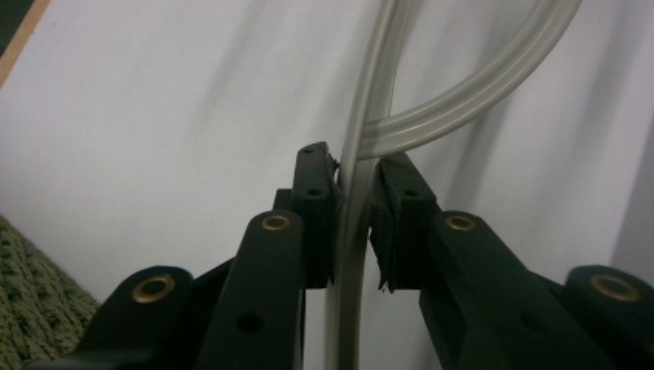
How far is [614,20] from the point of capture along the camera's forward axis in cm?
12.4

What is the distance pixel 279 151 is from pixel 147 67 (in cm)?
13.3

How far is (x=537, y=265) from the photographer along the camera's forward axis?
112 mm

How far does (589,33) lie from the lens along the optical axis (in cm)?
12.6

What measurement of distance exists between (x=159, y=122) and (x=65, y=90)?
11.8 cm

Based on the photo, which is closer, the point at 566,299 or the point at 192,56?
the point at 566,299

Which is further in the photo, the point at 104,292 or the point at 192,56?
the point at 192,56

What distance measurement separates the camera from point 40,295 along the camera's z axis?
0.172 metres

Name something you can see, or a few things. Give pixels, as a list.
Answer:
- hanger [455,100]

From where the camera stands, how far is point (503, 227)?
0.392ft

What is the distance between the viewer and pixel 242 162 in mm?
172

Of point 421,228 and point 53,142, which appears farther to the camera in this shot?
point 53,142

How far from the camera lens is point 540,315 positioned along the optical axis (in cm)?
5.2

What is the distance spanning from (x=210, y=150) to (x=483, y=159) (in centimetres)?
13.5

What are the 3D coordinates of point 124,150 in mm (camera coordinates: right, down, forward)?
(-129, -22, 211)

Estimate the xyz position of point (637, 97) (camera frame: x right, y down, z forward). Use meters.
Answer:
(0.107, -0.030, 0.115)

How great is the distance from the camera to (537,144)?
12.2 cm

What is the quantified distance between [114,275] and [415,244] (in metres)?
0.177
